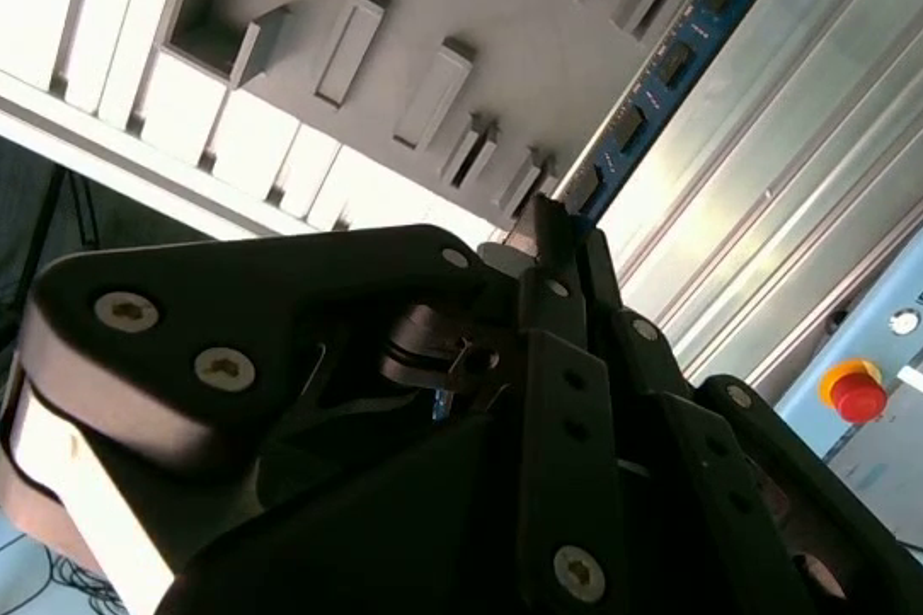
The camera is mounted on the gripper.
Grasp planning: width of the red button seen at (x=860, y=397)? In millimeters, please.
28 millimeters
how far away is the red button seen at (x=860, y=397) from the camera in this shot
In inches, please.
15 inches
